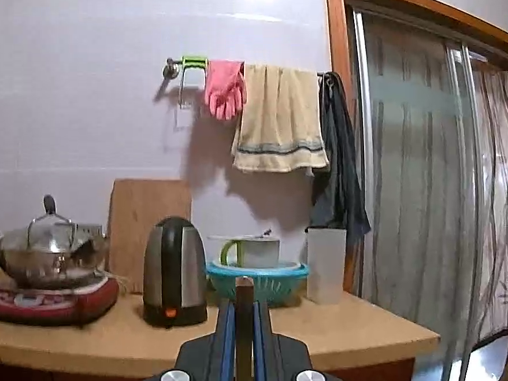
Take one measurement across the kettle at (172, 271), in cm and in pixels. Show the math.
Physical span ≈ 13.5 cm
Opposite edges: (143, 271), (204, 271)
Apparent span = 204 - 143 = 61 px
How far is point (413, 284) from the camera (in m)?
1.562
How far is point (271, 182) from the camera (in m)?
1.182
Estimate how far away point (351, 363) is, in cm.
60.9
